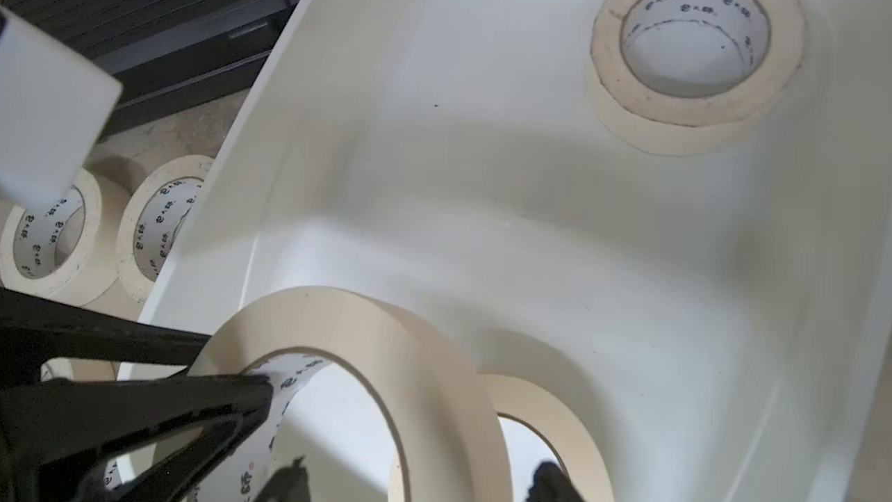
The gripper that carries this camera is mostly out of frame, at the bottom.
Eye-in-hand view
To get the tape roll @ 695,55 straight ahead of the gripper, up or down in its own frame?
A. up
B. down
A
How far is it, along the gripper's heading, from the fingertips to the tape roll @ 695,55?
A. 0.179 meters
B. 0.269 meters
B
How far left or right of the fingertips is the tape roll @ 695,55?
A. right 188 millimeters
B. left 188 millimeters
A
